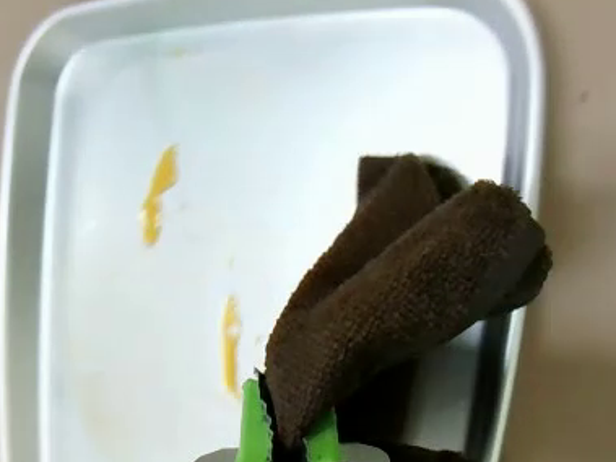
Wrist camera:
Query: how much further back is the tray at (70, 327) compared to the cloth at (397, 288)
Result: The tray at (70, 327) sits 21.8 centimetres further back.
Query: Estimate the distance from the camera to point (57, 303).
Result: Depth: 34.5 centimetres.
Query: I want the one farther from the camera, point (551, 209) or point (174, 85).
Result: Point (174, 85) sits farther back.
Query: Need depth of point (2, 41) from the camera.
Result: Its depth is about 38.0 centimetres.
Query: Compare the depth of point (321, 358) and point (12, 449); which is closer to the camera?
Result: It looks like point (321, 358) is nearer.
Query: What's the depth to point (70, 196)?
Result: Point (70, 196) sits about 33.7 centimetres away.
